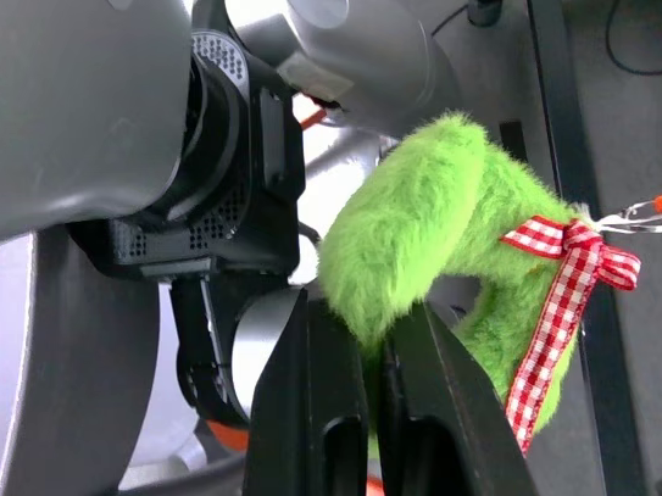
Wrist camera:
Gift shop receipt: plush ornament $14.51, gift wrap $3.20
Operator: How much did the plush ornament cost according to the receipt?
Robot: $14.51
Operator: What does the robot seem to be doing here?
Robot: Gripping a soft plush object
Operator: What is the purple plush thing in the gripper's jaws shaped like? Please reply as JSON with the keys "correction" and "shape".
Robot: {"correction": "The plush thing is bright green, not purple.", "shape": "a curved, bent form"}
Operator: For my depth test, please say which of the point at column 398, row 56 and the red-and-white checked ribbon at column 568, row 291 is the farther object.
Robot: the point at column 398, row 56
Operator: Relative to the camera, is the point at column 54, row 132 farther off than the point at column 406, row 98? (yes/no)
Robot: no
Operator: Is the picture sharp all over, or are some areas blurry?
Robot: The fuzzy object is fairly clear, but parts of the background and the dark jaws look a bit soft.
